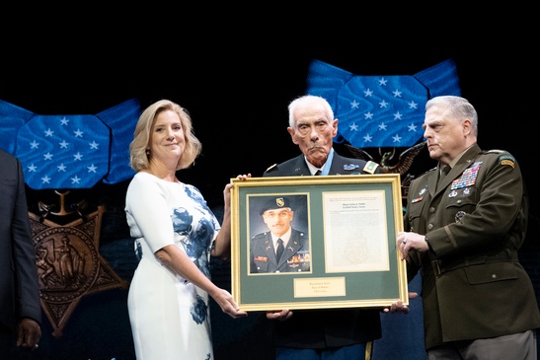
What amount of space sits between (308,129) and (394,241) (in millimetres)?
495

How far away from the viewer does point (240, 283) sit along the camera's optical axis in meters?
3.56

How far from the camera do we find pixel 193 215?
3.80 meters

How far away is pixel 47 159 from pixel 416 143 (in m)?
1.95

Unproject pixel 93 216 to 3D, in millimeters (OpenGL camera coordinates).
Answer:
(-927, -193, -5706)

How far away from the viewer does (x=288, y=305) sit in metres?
3.48

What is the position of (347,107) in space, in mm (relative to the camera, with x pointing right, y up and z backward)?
(413, 386, -5673)

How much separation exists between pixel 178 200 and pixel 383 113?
2.11 m

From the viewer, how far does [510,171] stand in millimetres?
3543

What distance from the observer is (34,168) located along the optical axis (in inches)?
227

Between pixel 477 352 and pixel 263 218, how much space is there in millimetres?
850

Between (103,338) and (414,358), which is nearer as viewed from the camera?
(414,358)

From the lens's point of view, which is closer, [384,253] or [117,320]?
[384,253]

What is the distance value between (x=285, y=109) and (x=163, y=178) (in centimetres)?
193

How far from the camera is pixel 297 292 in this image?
11.5ft

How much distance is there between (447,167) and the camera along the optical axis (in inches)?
147

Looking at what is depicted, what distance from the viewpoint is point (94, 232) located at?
18.7 feet

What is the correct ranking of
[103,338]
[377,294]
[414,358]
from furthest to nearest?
[103,338] → [414,358] → [377,294]

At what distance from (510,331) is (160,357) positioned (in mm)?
1173

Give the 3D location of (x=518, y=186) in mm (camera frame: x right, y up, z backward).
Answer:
(828, -22, -3528)

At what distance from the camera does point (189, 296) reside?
371cm

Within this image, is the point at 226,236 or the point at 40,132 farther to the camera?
the point at 40,132

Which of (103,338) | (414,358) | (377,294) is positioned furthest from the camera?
(103,338)
